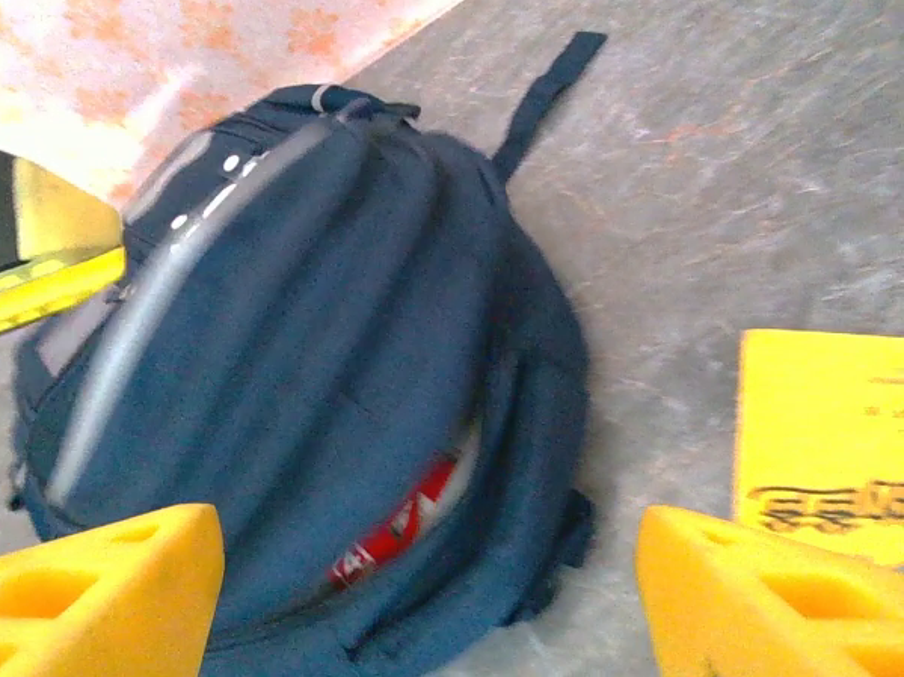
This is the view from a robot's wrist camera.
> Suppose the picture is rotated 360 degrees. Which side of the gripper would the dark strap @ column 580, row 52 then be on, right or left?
Right
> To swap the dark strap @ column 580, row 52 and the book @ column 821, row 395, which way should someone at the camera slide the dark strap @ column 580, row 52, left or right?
Right
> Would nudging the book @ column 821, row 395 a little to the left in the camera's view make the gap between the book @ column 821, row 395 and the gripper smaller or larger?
Smaller
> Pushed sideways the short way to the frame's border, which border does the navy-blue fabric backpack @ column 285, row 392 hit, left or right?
Left
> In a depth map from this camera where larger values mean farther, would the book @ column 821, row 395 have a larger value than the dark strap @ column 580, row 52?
No
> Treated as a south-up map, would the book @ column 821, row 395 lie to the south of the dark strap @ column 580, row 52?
No
